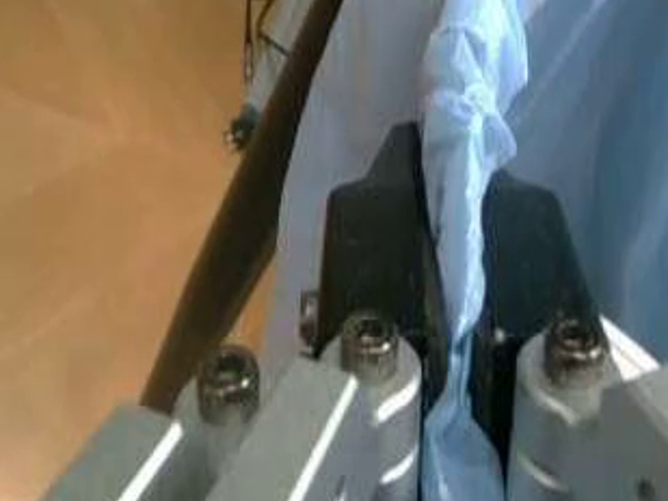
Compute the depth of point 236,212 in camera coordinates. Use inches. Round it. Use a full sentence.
Along the camera's viewing axis, point 236,212 is 19 inches out.
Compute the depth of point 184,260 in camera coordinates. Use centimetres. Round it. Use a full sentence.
The range from the camera to point 184,260 is 97 centimetres.
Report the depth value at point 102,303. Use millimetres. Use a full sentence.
Measured from the camera, point 102,303 is 915 millimetres away.
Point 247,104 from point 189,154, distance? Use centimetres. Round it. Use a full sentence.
The 3D distance between point 247,104 and point 189,154 comes to 10 centimetres.
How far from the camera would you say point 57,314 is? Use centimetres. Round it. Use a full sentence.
The distance between the lens and point 57,314 is 89 centimetres.
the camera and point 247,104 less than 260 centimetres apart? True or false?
True.
